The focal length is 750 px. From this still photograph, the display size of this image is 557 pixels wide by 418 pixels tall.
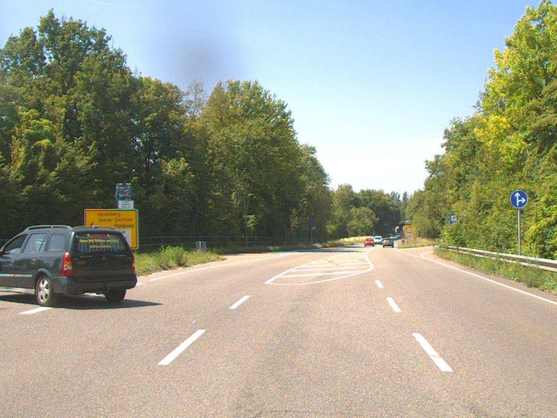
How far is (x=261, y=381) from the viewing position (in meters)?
7.51

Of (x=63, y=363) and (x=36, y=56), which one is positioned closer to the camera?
(x=63, y=363)

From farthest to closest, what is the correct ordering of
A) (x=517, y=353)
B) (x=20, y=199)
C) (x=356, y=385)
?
(x=20, y=199) → (x=517, y=353) → (x=356, y=385)

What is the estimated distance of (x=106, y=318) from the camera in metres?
12.6

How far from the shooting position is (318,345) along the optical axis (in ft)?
32.0

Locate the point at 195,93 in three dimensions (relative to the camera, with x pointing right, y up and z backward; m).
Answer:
(-7.22, 9.71, -66.45)

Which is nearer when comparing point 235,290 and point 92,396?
point 92,396

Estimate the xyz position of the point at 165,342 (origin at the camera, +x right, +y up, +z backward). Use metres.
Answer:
(-1.49, -1.67, -9.93)

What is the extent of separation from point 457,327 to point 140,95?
4491 cm

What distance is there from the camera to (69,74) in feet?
169

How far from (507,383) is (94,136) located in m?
43.8

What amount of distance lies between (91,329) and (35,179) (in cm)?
3389

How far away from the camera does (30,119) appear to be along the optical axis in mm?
45926

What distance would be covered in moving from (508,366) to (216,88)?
6728 centimetres

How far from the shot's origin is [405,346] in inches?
377

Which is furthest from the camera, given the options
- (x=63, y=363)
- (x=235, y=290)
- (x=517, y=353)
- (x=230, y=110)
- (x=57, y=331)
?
(x=230, y=110)

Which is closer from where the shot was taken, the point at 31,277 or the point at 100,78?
the point at 31,277

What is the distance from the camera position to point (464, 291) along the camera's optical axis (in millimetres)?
18534

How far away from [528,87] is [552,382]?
99.5 ft

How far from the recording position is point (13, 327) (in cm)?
1151

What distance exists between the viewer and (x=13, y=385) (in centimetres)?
716

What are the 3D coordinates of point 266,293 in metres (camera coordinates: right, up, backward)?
(-0.30, -1.90, -17.72)

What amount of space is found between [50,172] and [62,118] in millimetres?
3623
